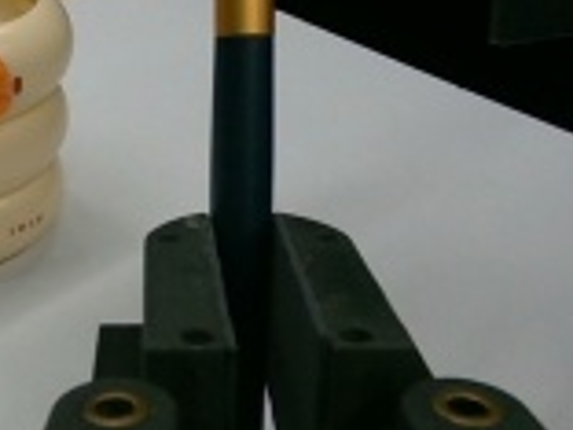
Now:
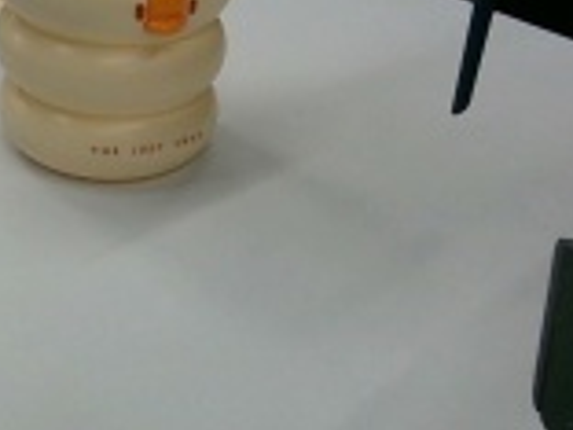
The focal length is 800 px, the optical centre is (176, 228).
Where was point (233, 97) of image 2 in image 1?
[84, 162]
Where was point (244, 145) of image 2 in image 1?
[95, 220]
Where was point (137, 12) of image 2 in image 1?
out of view
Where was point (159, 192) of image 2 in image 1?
out of view
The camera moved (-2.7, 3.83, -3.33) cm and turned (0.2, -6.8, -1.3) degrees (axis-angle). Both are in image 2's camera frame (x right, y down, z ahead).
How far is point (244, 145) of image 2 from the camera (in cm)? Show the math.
In image 1: (95, 220)
Lens distortion: small
With the camera's turn undone = (95, 220) rotated by (-0.2, 6.8, 1.3) degrees = (190, 222)
Parallax in y = 222 - 145 = 77 px
Pixels from centre = 222 - 228 = -6 px
Depth = (focal length × move down - pixels from centre × move ahead) / parallax = (800 × 3.83 - (-6) × (-3.33)) / 77 = (3064 - 19.98) / 77 = 3044.02 / 77 = 39.5 cm
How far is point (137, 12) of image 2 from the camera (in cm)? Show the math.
In image 1: out of view, so can't triangulate
Depth by eye ≈ 30.5 cm
